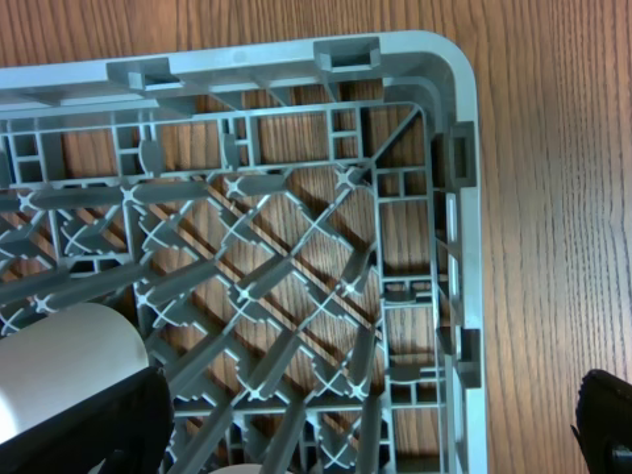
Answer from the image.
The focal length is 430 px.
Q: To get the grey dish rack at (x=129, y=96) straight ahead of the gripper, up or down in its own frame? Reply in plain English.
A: In the gripper's frame, the vertical direction toward the grey dish rack at (x=129, y=96) is up.
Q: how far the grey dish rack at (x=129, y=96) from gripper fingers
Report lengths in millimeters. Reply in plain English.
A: The grey dish rack at (x=129, y=96) lies roughly 217 millimetres from the fingertips.
